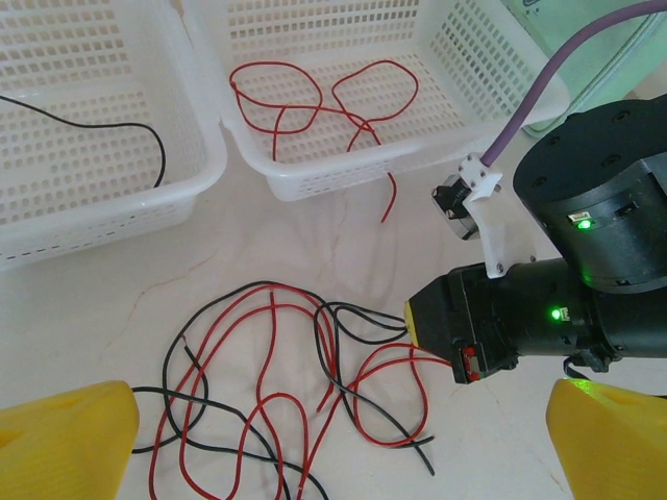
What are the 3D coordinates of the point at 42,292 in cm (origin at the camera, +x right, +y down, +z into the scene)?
(-24.9, 3.7, 34.6)

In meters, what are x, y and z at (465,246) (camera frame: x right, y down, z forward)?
(0.141, -0.003, 0.440)

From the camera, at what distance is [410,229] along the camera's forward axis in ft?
1.435

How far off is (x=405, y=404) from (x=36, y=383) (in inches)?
11.74

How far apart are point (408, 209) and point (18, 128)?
0.405 metres

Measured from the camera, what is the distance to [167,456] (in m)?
0.309

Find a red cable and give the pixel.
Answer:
(313, 104)

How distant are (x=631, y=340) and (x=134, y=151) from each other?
43.3 cm

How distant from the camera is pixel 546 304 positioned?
0.215m

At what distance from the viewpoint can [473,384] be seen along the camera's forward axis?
373 mm

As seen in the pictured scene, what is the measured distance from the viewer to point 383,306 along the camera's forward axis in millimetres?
393

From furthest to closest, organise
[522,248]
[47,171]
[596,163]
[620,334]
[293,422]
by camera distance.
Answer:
1. [47,171]
2. [293,422]
3. [522,248]
4. [620,334]
5. [596,163]

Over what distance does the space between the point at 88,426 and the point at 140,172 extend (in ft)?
1.230

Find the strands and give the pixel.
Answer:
[261,385]

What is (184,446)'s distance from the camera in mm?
314

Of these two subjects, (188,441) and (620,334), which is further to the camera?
(188,441)

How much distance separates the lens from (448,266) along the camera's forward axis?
0.426 m

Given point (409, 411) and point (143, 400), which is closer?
point (143, 400)

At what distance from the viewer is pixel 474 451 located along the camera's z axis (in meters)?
0.348

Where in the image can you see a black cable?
[105, 126]
